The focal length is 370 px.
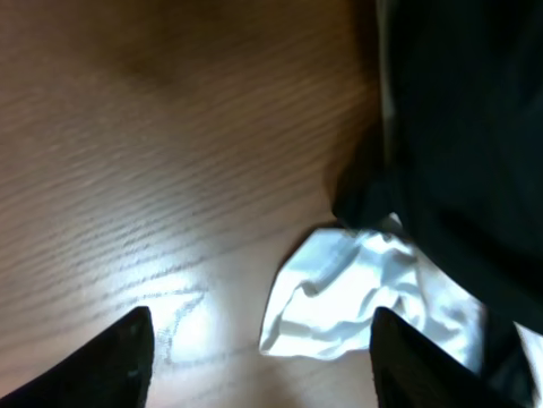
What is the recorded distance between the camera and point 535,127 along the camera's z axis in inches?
7.03

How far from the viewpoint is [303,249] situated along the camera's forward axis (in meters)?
0.21

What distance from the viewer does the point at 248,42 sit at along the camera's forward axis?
0.596 feet

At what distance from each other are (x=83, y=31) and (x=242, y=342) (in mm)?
191

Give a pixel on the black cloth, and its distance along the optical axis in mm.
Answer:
(501, 170), 185 mm

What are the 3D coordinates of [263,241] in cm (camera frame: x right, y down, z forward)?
(-0.5, 2.2, 21.4)

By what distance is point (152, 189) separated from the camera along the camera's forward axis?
19.1cm

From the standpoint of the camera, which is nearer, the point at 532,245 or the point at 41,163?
the point at 41,163

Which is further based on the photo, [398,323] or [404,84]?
[404,84]

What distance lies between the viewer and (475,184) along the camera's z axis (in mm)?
189

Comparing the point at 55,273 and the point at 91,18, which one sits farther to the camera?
the point at 55,273

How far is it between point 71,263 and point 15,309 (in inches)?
1.56

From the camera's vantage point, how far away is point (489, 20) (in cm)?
16.9

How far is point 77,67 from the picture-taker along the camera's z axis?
16.6 cm

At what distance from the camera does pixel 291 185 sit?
208 millimetres

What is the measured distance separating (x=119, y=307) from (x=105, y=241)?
40 mm

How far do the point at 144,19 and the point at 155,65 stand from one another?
0.066 ft

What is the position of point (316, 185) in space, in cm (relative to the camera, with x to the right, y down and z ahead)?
(2.6, -1.1, 21.2)
